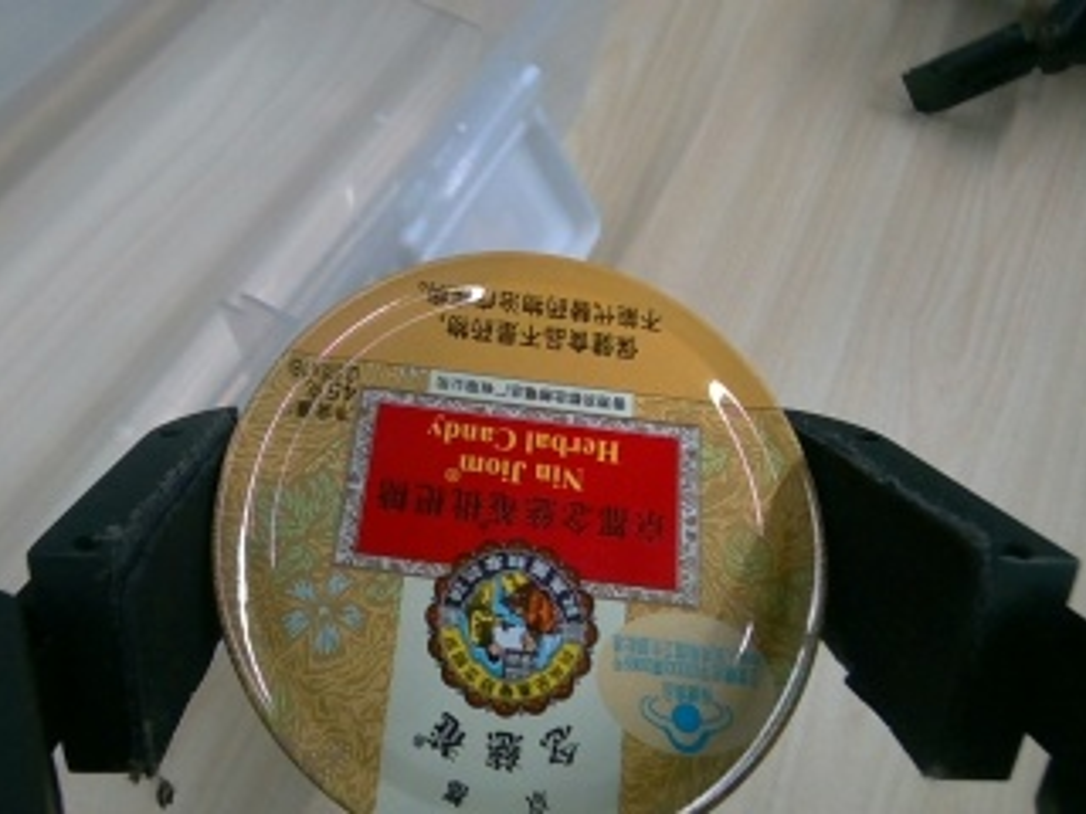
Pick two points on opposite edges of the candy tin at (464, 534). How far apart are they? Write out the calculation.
Physical span ≈ 6.4 cm
Edges: (218, 534), (816, 534)
Span in pixels = 816 - 218 = 598 px
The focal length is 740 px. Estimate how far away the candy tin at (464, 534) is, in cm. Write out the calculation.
Depth = focal length × physical span / span in pixels = 740 × 6.4 / 598 = 7.9 cm
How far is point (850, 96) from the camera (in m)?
0.324
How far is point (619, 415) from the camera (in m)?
0.081
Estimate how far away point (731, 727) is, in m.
0.072
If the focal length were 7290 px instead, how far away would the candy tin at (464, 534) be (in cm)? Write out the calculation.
Depth = focal length × physical span / span in pixels = 7290 × 6.4 / 598 = 78.0 cm
